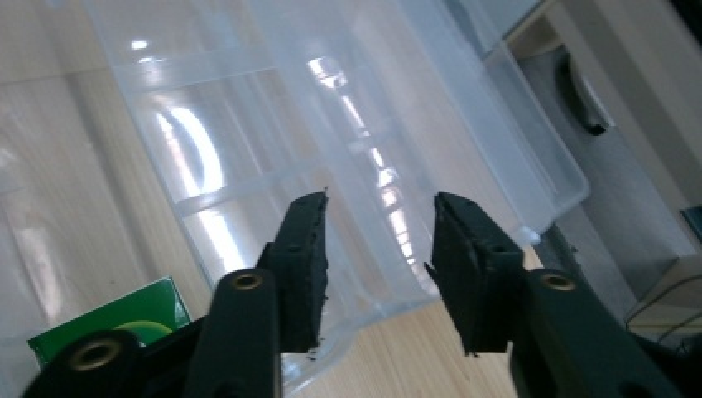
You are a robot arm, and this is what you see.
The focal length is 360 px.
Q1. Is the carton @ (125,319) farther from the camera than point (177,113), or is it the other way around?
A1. Point (177,113).

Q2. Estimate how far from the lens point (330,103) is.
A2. 41.5 cm.

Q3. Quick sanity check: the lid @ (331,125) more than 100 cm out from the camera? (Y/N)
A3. N.

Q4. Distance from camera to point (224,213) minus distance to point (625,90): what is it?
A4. -75.5 cm.

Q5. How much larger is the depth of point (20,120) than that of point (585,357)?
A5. 24.2 cm.

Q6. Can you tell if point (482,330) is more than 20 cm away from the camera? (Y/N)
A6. N.

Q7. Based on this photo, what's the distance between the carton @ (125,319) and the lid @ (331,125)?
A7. 27.3 cm.

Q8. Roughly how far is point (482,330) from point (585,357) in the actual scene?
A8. 2.7 cm.

